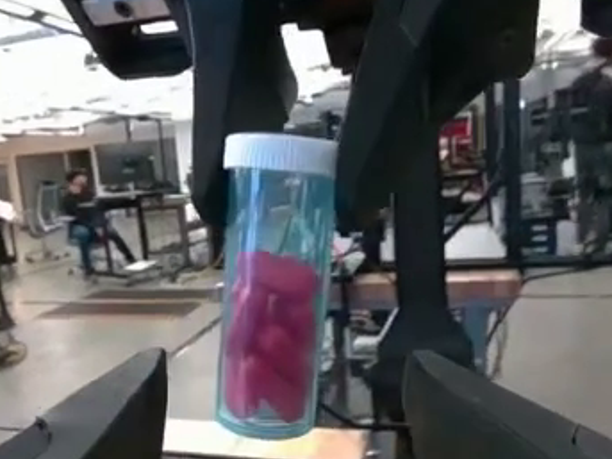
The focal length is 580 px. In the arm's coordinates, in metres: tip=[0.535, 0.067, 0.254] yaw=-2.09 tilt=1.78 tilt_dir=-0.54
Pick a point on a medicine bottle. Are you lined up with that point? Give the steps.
Medicine bottle: pixel (277, 286)
Where the gripper would land if lowered vertically: (298, 378)
Offset right in the picture ~ -0.002 m
Offset up in the picture ~ 0.000 m
Picture right, in the arm's axes = (cos(yaw), sin(yaw)) = (cos(-2.09), sin(-2.09)) = (-0.496, -0.868)
Picture up, in the arm's axes = (-sin(yaw), cos(yaw)) = (0.868, -0.496)
Move = offset right * picture right + offset up * picture up = -0.002 * (-0.496, -0.868) + 0.000 * (0.868, -0.496) = (0.001, 0.002) m
Goal = tip + move = (0.535, 0.067) + (0.001, 0.002) = (0.536, 0.069) m
Length of the move = sqrt(0.001**2 + 0.002**2) = 0.002 m
Lined up (within 0.02 m)? 0.002 < 0.02, so yes
